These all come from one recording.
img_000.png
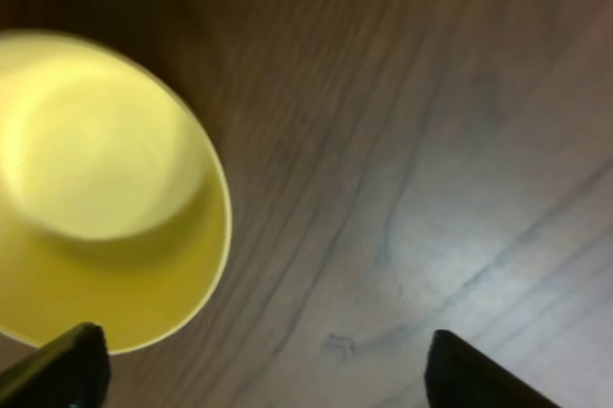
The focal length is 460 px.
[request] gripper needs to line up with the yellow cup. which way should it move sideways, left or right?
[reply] left
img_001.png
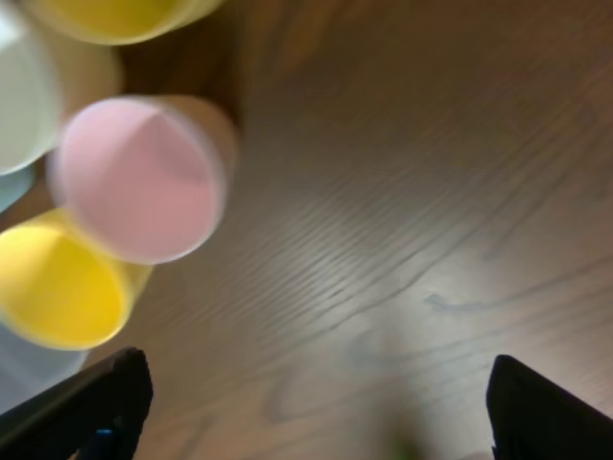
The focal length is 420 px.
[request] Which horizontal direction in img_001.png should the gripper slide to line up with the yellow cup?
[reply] left
